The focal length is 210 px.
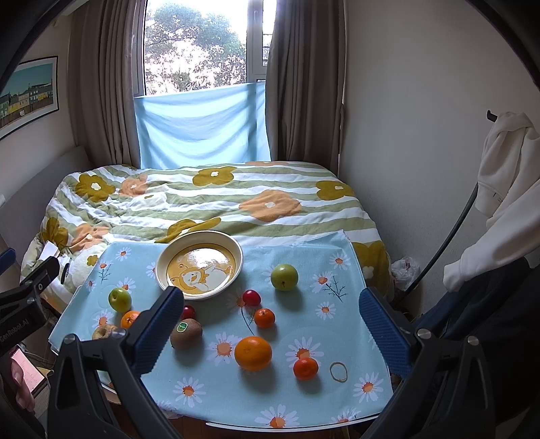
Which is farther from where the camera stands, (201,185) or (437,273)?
(201,185)

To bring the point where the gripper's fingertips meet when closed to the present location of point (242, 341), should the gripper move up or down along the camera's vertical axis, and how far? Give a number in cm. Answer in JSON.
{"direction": "down", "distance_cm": 13.6}

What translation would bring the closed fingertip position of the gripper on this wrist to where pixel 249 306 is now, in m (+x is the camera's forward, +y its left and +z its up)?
(0.251, 0.042, -0.109)

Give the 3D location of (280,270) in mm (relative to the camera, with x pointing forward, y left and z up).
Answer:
(395, -19, -76)

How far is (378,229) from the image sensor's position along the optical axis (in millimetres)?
1066

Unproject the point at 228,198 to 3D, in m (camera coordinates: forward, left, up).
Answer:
(1.041, 0.216, 0.167)

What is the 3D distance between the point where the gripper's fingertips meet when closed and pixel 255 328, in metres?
0.258

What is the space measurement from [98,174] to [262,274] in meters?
1.483

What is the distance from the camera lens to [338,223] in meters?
0.839

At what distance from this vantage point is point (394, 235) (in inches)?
36.14

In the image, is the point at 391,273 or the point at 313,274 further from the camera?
the point at 391,273

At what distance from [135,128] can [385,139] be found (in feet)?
5.857

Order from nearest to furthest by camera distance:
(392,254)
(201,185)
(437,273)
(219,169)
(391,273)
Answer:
(437,273) < (391,273) < (392,254) < (201,185) < (219,169)

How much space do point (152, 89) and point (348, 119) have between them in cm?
155.1

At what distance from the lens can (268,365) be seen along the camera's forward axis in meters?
0.288

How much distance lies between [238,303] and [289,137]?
1.382 m

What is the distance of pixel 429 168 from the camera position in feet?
2.064

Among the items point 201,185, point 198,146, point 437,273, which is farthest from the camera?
point 198,146

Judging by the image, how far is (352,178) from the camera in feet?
4.312

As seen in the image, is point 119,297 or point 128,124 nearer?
point 119,297

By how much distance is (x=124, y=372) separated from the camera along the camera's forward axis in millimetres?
42

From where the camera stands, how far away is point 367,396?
0.227m

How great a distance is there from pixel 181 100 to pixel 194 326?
1.638 meters

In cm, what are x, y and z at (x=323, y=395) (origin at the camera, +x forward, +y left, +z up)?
(24.1, -8.3, -25.8)

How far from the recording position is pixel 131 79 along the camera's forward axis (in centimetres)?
99.5

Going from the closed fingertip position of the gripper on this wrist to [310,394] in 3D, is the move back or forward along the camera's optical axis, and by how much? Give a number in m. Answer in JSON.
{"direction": "forward", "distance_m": 0.116}

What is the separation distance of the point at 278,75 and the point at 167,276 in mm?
1406
